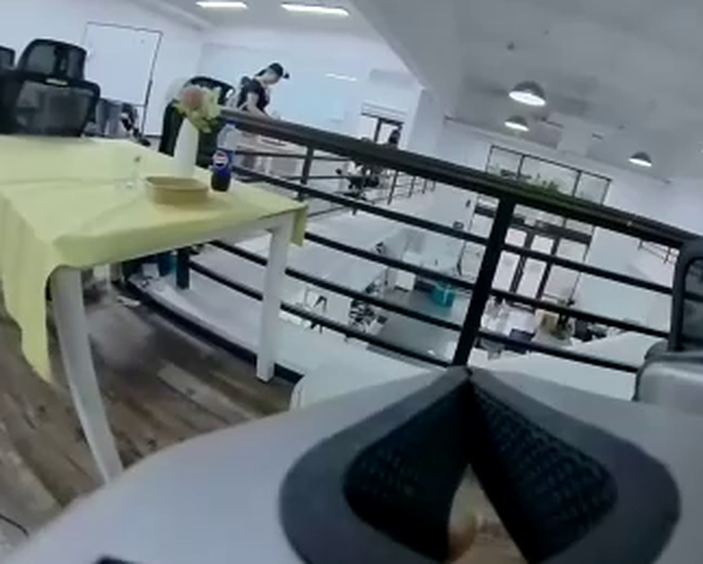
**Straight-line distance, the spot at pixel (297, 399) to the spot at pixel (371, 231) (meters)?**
3.202m.

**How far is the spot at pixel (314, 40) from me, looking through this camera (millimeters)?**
4581mm.

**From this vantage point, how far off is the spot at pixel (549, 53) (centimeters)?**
317.0cm.

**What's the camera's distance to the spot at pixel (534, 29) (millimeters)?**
2868mm.

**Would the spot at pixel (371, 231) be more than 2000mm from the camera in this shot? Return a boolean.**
True

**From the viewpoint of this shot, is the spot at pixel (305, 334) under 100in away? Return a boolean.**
True

